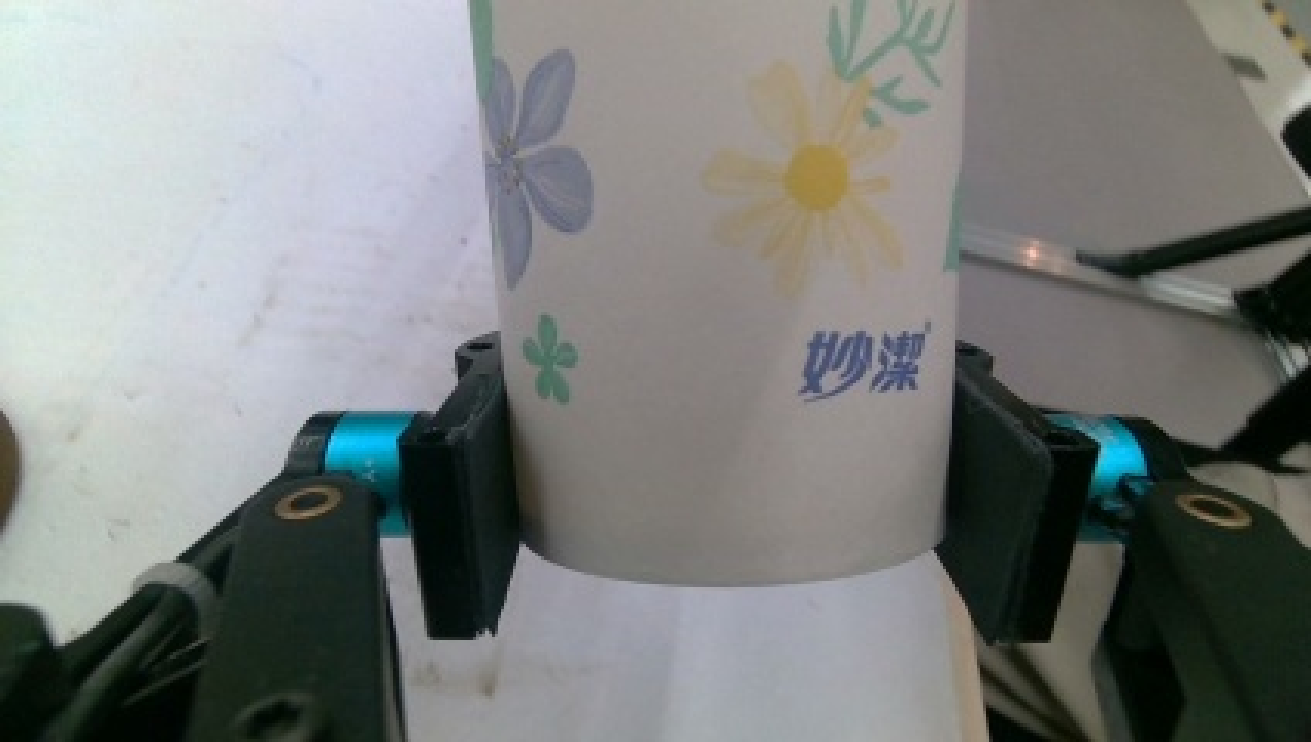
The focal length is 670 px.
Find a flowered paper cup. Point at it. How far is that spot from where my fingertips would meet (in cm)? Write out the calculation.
Where the fingertips would meet: pixel (713, 414), depth ~ 11.4 cm
Flowered paper cup: pixel (721, 137), depth ~ 6.8 cm
Forward = object depth - fingertip depth = 6.8 - 11.4 = -4.6 cm
Right of the fingertips ~ -0.3 cm
Down from the fingertips ~ -3.1 cm
Straight-line distance = sqrt(forward**2 + right**2 + down**2) = sqrt((-4.6)**2 + (-0.3)**2 + (-3.1)**2) = 5.6 cm
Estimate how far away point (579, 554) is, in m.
0.083
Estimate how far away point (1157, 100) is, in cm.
171.8
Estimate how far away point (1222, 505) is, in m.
0.067
